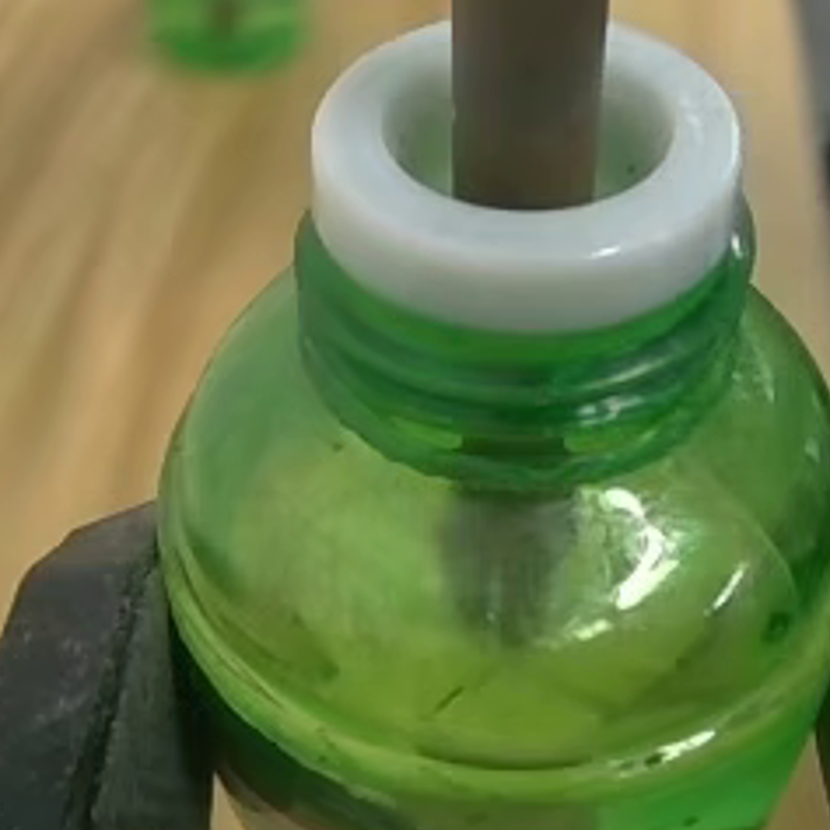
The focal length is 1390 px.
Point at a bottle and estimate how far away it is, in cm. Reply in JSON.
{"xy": [516, 488], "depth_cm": 6.9}
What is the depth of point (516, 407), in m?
0.07
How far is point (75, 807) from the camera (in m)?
0.06
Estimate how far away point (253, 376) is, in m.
0.08
